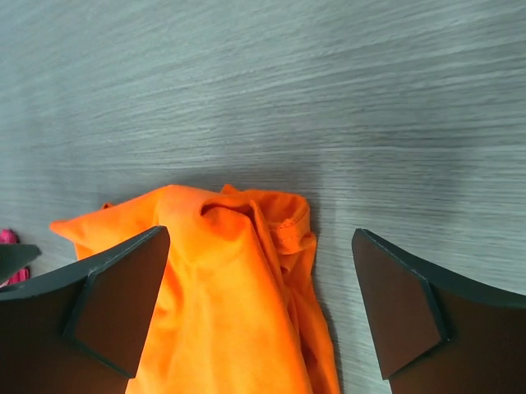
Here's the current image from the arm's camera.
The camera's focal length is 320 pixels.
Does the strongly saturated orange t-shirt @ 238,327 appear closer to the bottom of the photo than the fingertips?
yes

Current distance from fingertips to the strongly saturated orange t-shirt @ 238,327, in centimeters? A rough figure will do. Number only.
8

